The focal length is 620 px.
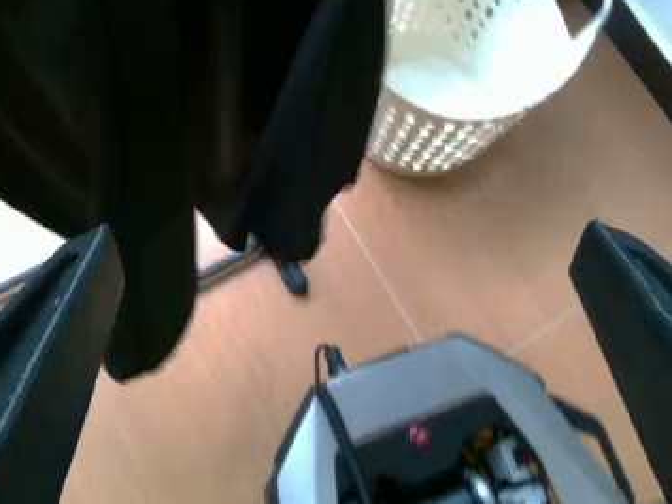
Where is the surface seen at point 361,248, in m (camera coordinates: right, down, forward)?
(0.052, -0.007, 1.311)

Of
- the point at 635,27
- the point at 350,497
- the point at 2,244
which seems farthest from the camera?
the point at 635,27

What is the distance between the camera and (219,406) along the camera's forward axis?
3.835ft

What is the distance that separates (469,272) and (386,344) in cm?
24.7

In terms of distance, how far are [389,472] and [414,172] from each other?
0.660 meters

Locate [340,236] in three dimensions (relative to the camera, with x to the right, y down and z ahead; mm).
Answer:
(8, -31, 1308)

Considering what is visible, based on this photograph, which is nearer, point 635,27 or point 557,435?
point 557,435

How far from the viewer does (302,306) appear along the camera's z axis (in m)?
1.253

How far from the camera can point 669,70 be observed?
60.39 inches

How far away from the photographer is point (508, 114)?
3.503ft

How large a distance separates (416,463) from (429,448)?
1.25 inches

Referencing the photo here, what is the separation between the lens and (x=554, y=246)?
54.66 inches

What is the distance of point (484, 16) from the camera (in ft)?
4.258

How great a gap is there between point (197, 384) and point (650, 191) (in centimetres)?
112.7

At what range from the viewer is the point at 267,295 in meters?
1.249

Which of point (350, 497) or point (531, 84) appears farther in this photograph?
point (531, 84)

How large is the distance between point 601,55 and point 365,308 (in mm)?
909

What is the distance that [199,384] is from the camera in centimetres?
117.5

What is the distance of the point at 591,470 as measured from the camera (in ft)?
3.179

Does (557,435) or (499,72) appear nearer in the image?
(557,435)

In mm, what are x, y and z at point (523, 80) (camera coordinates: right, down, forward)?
(401, -368, 1340)

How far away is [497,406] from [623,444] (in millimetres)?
467

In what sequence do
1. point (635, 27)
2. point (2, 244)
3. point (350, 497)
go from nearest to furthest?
1. point (350, 497)
2. point (2, 244)
3. point (635, 27)
